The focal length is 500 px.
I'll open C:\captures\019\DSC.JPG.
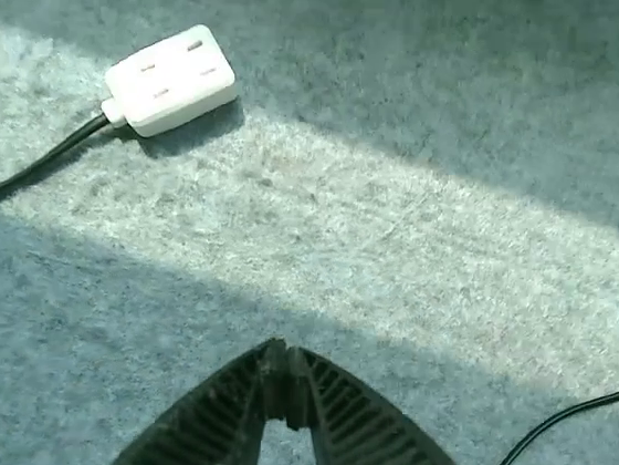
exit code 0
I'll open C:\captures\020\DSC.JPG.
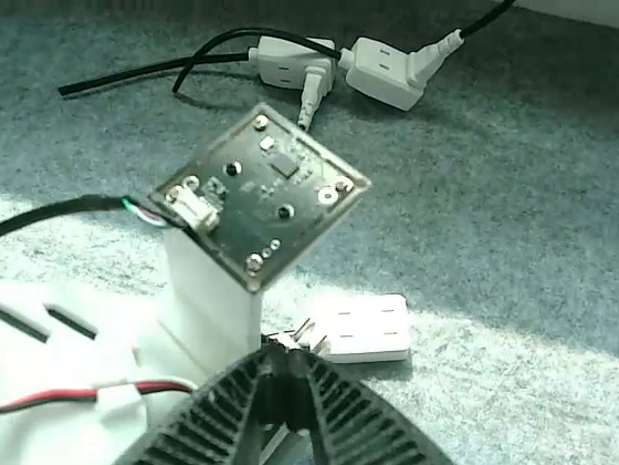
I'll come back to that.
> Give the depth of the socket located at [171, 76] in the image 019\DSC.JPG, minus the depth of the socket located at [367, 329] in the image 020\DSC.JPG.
-1.6 in
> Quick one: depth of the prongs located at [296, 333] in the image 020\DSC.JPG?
approx. 10.1 in
